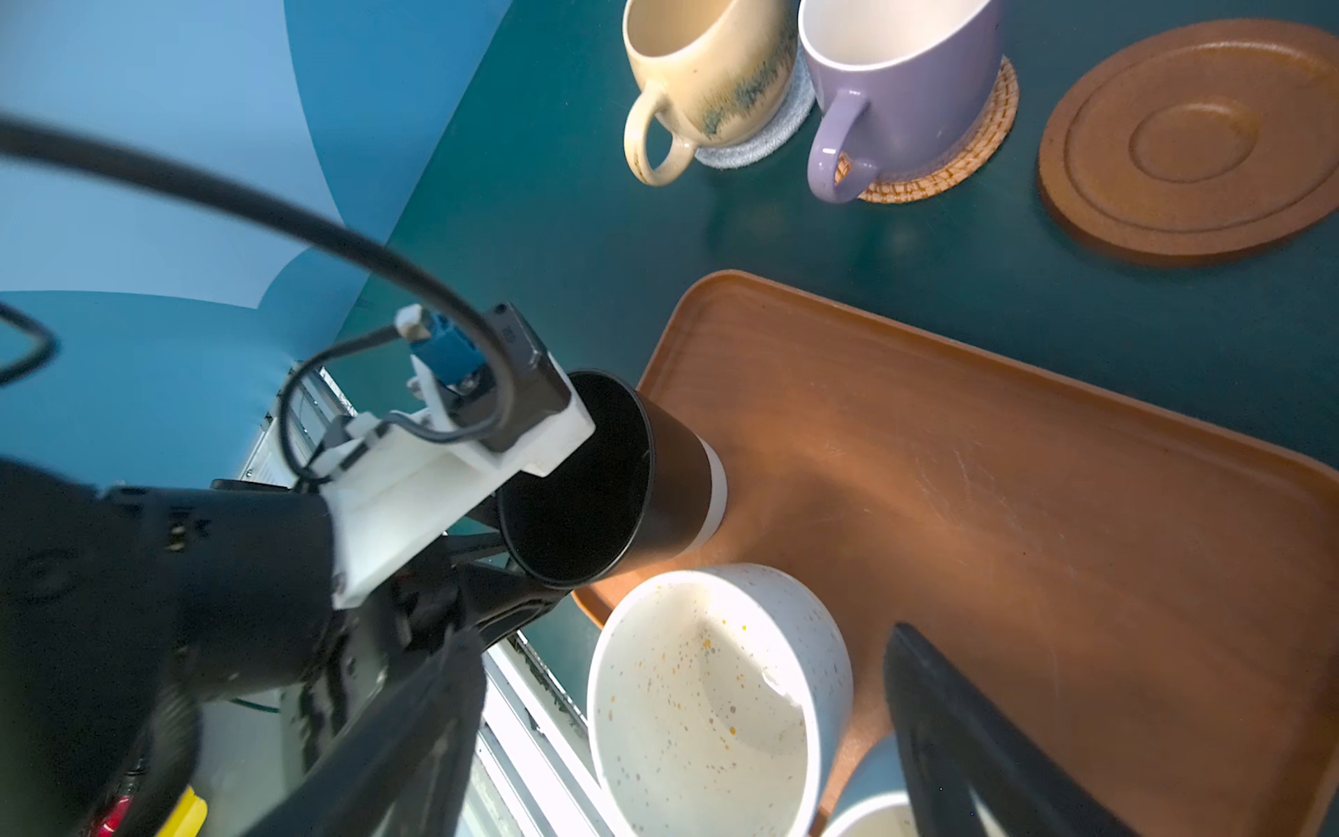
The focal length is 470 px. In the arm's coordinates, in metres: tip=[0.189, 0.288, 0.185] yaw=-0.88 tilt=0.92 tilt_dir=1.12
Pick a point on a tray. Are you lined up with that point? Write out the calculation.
Tray: at (1015, 508)
Going straight down, the gripper lands at: (783, 615)
Gap right in the picture ≈ 0.085 m
Gap up in the picture ≈ 0.037 m
Picture right, in the arm's axes = (cos(yaw), sin(yaw)) = (cos(-0.88), sin(-0.88)) = (0.637, -0.771)
Picture up, in the arm's axes = (-sin(yaw), cos(yaw)) = (0.771, 0.637)
Move = gap right × picture right + gap up × picture up = 0.085 × (0.637, -0.771) + 0.037 × (0.771, 0.637) = (0.083, -0.042) m
Goal = tip + move = (0.189, 0.288) + (0.083, -0.042) = (0.272, 0.246) m
Distance to move = √(0.083² + (-0.042)²) = 0.093 m
Lined up (within 0.02 m)? 0.093 ≥ 0.02, so no
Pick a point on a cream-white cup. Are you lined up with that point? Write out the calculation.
Cream-white cup: at (710, 696)
Going straight down, the gripper lands at: (783, 615)
Gap right in the picture ≈ -0.062 m
Gap up in the picture ≈ -0.044 m
Picture right, in the arm's axes = (cos(yaw), sin(yaw)) = (cos(-0.88), sin(-0.88)) = (0.637, -0.771)
Picture up, in the arm's axes = (-sin(yaw), cos(yaw)) = (0.771, 0.637)
Move = gap right × picture right + gap up × picture up = -0.062 × (0.637, -0.771) + (-0.044) × (0.771, 0.637) = (-0.073, 0.020) m
Goal = tip + move = (0.189, 0.288) + (-0.073, 0.020) = (0.116, 0.308) m
Distance to move = √((-0.073)² + 0.020²) = 0.076 m
Lined up (within 0.02 m)? 0.076 ≥ 0.02, so no
